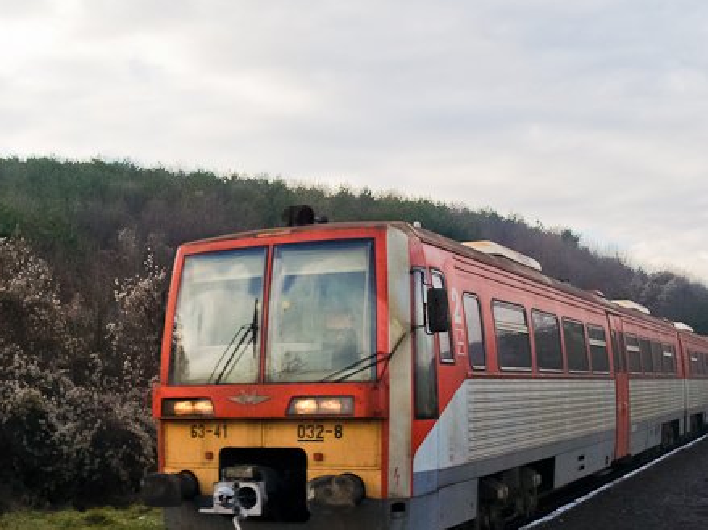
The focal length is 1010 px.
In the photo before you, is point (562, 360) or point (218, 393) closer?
point (218, 393)

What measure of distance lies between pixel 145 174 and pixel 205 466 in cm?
6959

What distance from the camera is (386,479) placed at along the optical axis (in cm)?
805

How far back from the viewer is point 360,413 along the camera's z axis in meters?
8.10

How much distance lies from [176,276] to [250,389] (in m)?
1.54

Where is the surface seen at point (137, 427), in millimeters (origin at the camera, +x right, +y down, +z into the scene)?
(-3465, 2609, 15844)

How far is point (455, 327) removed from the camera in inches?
376

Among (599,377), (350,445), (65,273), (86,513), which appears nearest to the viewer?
(350,445)

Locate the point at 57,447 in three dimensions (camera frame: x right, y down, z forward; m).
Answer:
(-4.66, 2.85, 15.43)

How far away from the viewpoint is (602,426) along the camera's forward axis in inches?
628

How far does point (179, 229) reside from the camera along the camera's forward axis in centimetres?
5431

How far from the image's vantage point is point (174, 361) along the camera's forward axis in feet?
29.9

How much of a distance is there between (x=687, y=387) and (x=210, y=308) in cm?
2107

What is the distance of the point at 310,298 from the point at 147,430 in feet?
27.0

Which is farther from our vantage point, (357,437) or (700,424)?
(700,424)

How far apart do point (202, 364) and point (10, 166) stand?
72359 mm

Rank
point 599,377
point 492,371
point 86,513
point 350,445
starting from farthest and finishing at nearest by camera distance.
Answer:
point 599,377, point 86,513, point 492,371, point 350,445

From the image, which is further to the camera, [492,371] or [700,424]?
[700,424]

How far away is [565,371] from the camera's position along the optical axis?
13.8m

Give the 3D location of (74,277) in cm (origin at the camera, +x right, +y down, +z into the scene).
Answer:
(-606, 28, 2165)

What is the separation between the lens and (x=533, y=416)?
12.0 meters

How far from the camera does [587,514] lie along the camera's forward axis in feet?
44.3

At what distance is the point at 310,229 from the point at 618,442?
33.9ft
